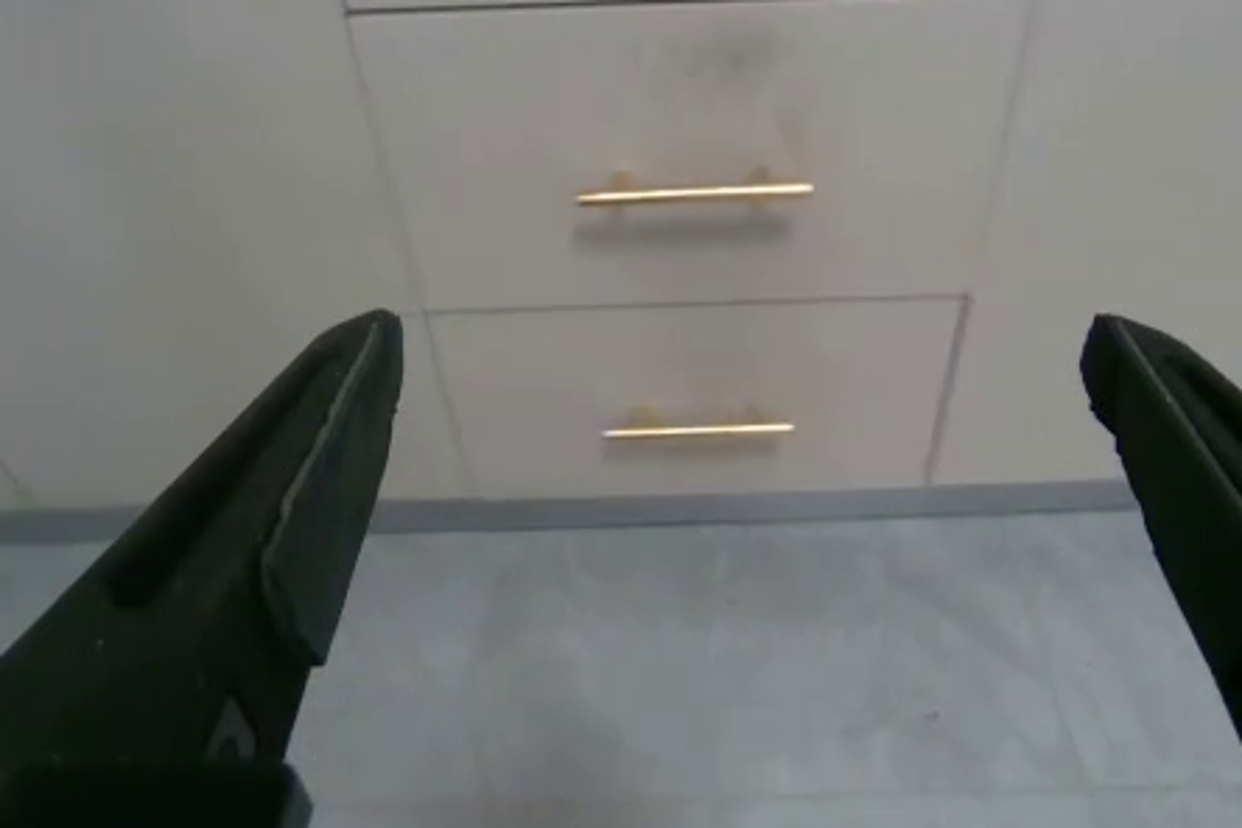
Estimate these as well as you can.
### Which side of the frame, left or right, holds the cream drawer at pixel x=837, y=93?
right

### Which way should the gripper drift, left or right, to bump into the cream drawer at pixel x=837, y=93?
right

